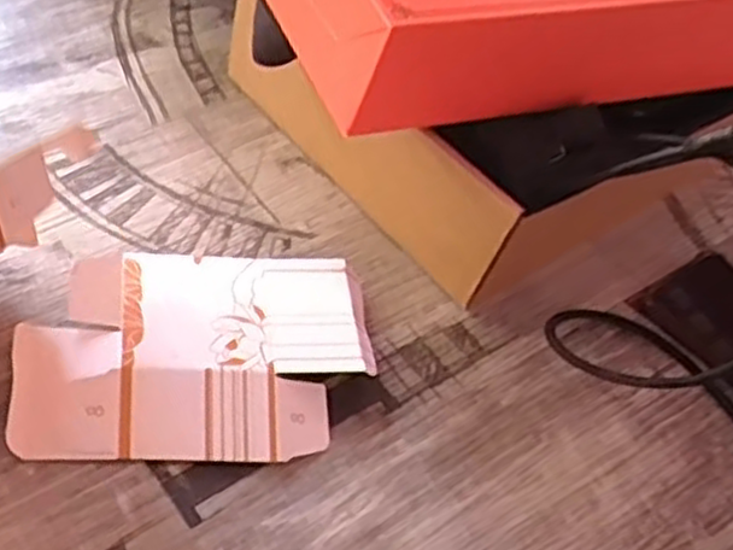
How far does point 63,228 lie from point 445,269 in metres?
0.238

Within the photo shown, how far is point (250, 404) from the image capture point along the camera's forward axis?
1.507ft

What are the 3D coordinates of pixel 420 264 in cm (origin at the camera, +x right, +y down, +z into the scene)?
(3.1, -0.5, 56.6)

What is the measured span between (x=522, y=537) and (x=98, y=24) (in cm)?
47.3

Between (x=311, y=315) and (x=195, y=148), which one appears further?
(x=195, y=148)

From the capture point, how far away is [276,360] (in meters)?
0.475

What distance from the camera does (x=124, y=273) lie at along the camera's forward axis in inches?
19.47

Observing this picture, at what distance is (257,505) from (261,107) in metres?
0.313

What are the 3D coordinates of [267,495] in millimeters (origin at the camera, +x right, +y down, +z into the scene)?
(-51, 114, 440)

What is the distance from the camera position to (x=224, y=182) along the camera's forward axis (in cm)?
57.9

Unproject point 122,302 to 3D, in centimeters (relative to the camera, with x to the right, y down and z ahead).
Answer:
(-13.9, 1.5, 48.1)

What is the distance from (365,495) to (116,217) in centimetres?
23.3

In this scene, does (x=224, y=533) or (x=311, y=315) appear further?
(x=311, y=315)

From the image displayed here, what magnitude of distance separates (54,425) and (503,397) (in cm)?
25.8

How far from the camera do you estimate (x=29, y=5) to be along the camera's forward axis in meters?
0.647

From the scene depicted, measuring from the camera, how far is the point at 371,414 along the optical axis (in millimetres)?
491

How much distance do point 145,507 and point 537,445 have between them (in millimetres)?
224

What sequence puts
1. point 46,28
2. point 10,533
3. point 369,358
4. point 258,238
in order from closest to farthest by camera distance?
point 10,533
point 369,358
point 258,238
point 46,28

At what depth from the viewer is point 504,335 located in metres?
0.559

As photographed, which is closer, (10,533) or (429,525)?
(10,533)

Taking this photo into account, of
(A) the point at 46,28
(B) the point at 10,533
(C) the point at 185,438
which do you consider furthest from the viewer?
(A) the point at 46,28

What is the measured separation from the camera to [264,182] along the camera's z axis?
1.930ft

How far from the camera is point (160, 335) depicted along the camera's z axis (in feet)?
1.529
